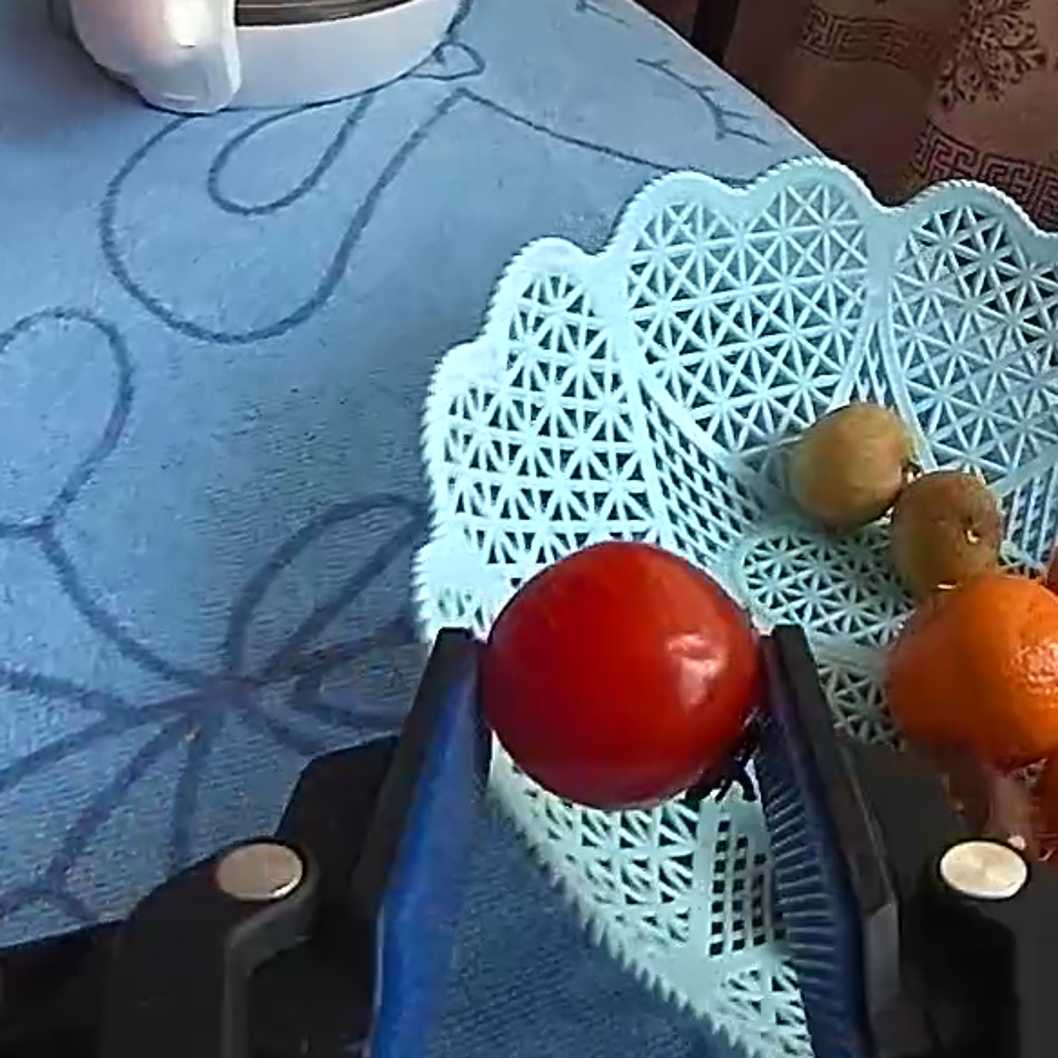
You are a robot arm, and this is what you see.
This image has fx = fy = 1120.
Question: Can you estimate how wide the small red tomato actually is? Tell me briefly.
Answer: The small red tomato: about 2.7 centimeters.

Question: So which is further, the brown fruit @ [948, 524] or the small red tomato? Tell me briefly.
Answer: The brown fruit, it's more distant.

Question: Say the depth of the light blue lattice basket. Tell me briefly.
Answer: It's roughly 23.3 centimeters from the lens.

